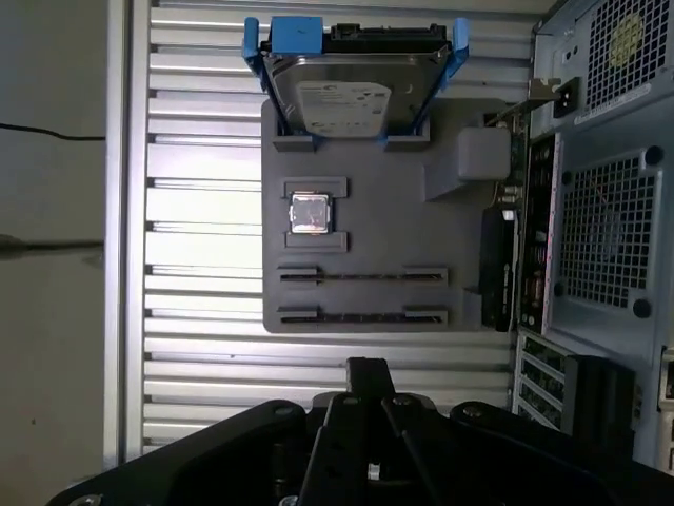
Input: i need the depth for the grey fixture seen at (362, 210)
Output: 14.4 inches
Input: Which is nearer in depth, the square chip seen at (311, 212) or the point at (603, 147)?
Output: The point at (603, 147)
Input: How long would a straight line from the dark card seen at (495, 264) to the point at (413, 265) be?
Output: 3.0 inches
